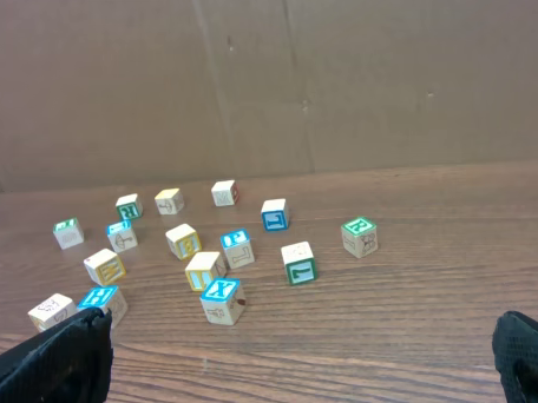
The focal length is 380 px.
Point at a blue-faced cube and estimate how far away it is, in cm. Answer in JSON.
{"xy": [224, 302], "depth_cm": 34.6}
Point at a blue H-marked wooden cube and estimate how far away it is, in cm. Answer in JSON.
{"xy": [274, 212], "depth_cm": 48.8}
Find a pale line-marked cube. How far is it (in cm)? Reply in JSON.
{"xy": [53, 310], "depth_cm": 37.3}
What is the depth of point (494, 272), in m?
0.36
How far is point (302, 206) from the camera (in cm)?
55.1
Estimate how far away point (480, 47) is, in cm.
51.6
